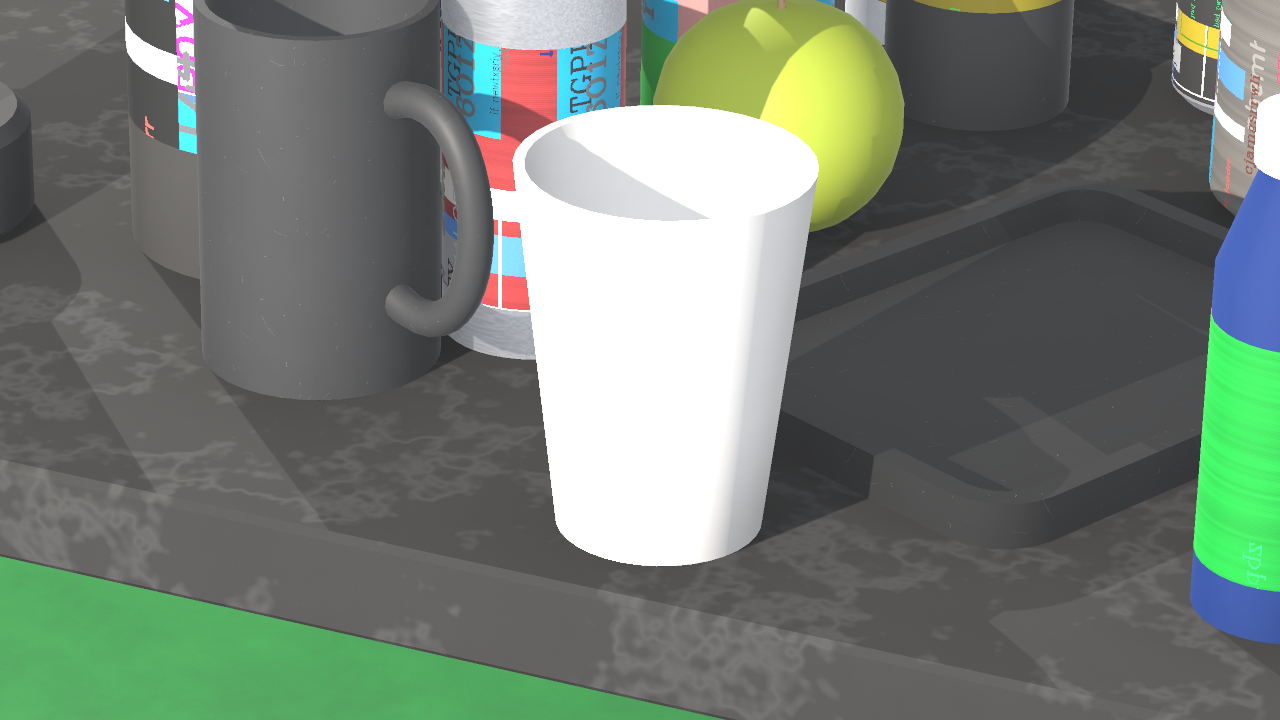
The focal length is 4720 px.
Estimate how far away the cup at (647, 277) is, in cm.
123.9
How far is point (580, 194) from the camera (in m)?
1.242
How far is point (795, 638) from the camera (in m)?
1.198
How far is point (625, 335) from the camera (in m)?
1.194
